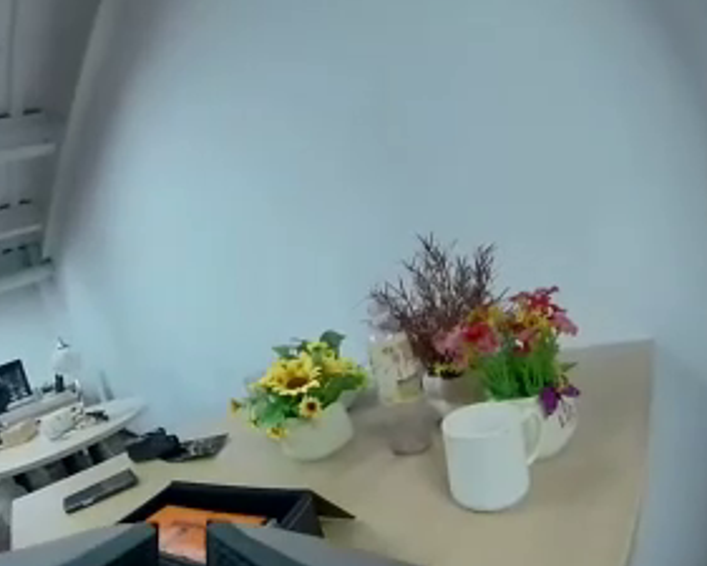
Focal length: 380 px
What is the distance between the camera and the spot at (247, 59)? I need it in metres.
It's 1.170m away.

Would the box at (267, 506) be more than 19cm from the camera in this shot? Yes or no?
yes

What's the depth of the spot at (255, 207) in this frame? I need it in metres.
Looks like 1.330m.

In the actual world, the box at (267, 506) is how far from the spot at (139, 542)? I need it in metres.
They're about 0.315m apart.

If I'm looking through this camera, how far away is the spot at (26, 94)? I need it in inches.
77.8in.

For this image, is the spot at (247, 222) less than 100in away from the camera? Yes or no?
yes

